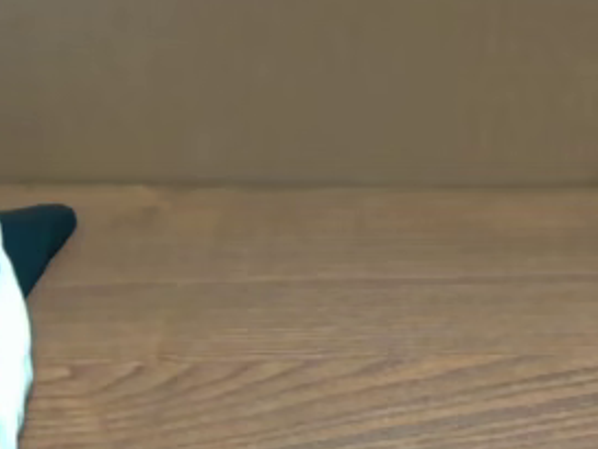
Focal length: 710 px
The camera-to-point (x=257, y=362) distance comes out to 401 mm.
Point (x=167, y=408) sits 362 mm from the camera.
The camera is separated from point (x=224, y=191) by 613 mm.
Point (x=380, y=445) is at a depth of 345 mm.
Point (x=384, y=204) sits 604 mm from the camera.
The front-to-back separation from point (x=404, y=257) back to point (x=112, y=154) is 83 mm.
